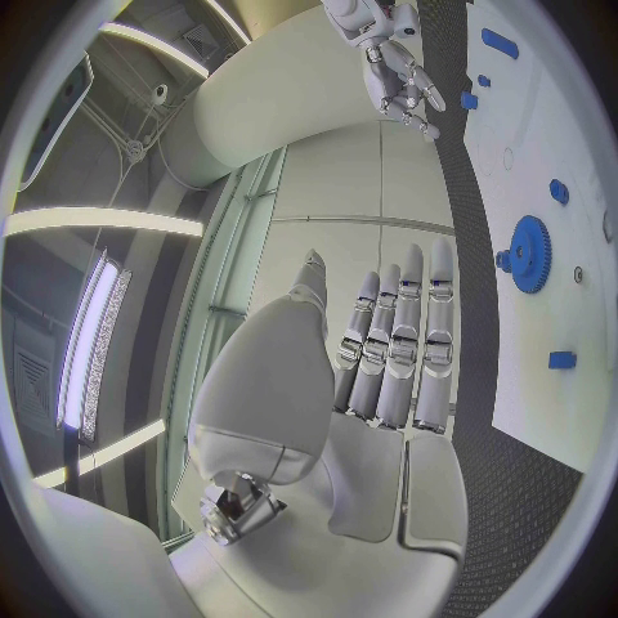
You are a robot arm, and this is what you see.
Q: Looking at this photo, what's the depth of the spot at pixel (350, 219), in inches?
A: Approximately 38.0 in.
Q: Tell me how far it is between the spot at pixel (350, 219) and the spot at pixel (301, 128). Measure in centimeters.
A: Approximately 63.3 cm.
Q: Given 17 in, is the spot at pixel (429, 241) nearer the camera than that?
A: No
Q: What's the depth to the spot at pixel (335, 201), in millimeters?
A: It's 1015 mm away.
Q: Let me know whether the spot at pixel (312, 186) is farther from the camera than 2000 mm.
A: No
